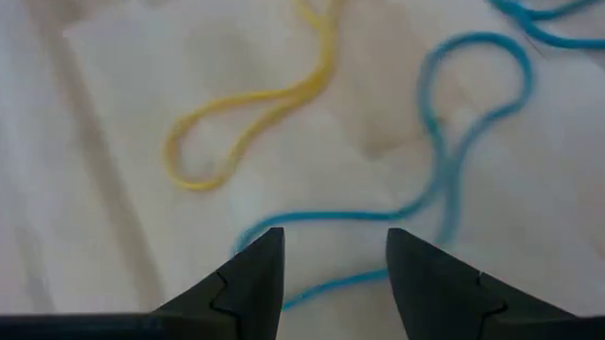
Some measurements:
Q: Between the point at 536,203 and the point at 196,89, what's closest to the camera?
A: The point at 536,203.
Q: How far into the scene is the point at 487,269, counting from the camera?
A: 0.110 metres.
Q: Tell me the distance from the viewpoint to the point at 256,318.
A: 0.068 metres.
